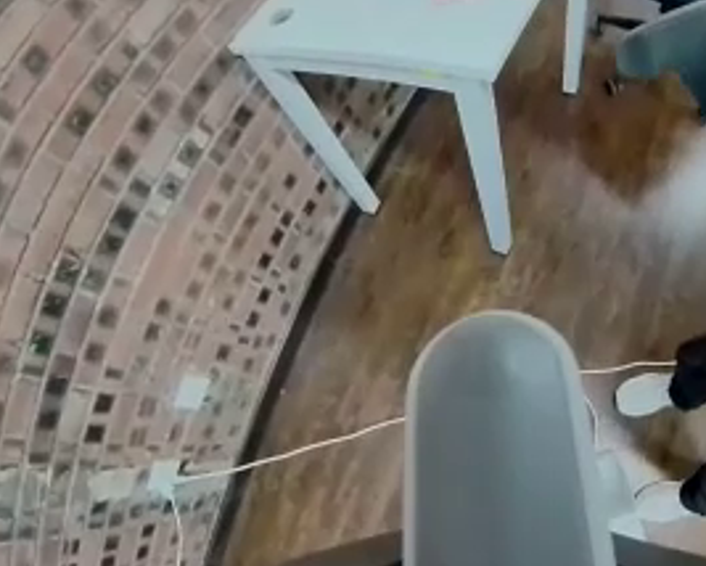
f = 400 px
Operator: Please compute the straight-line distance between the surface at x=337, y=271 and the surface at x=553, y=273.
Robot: 74.5 centimetres
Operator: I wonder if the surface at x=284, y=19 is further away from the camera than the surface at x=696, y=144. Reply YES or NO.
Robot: NO
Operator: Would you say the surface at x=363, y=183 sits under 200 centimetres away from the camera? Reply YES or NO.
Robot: YES
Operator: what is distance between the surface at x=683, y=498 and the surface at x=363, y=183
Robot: 134.5 centimetres
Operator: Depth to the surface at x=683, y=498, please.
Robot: 68.0 centimetres
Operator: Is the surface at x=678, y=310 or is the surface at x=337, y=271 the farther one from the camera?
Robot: the surface at x=337, y=271
